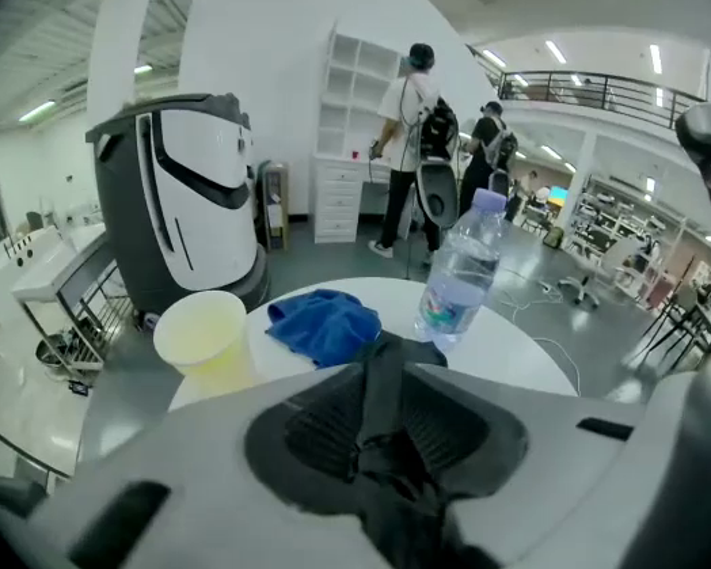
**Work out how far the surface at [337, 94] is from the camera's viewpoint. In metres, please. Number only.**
1.436

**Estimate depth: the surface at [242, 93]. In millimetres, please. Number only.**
1291

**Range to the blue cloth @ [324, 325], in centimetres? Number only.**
23.4

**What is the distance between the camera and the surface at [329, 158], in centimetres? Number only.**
143.4

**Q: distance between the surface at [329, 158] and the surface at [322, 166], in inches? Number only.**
3.3

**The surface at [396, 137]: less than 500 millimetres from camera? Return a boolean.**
false

